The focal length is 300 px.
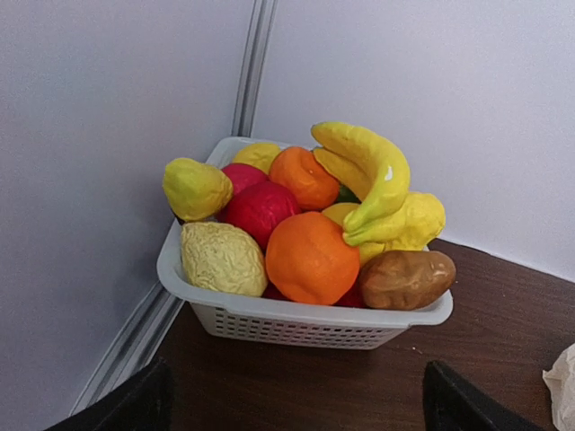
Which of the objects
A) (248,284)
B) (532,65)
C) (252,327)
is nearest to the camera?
(248,284)

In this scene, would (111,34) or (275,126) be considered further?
(275,126)

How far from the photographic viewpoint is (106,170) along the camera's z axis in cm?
21.9

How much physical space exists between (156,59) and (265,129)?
332mm

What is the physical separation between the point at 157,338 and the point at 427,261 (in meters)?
0.268

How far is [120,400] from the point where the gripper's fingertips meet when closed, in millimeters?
57

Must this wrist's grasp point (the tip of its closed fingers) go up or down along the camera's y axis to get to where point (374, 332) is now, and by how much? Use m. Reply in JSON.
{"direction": "down", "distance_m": 0.049}

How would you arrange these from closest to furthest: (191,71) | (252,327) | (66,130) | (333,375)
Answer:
1. (66,130)
2. (252,327)
3. (333,375)
4. (191,71)

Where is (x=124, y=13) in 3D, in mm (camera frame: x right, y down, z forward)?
(-129, -160, 165)

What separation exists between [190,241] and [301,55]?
40.8cm

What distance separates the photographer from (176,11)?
228 mm

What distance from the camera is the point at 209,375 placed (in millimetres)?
252

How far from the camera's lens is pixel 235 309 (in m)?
0.201

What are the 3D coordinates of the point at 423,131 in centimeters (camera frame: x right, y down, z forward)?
(23.6, -17.1, 50.3)

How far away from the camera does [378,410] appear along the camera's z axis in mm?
252

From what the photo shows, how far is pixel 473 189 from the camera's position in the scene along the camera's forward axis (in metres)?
0.533

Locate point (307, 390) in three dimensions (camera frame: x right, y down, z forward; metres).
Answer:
(0.012, 0.159, 0.261)

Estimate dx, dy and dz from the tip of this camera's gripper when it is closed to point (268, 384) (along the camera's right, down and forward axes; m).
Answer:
(-0.027, 0.099, 0.166)

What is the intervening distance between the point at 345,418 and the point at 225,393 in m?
0.114

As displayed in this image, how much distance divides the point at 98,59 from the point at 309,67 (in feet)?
1.298

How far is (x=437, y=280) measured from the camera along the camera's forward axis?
229 mm

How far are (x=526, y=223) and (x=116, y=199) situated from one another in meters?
0.743

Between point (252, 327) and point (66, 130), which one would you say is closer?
point (66, 130)

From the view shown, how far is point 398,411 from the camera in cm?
25.3

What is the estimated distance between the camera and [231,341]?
29.0 centimetres

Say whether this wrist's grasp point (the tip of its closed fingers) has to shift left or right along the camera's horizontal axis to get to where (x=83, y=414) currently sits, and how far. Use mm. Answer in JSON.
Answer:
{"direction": "left", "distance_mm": 55}

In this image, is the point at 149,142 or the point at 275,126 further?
the point at 275,126
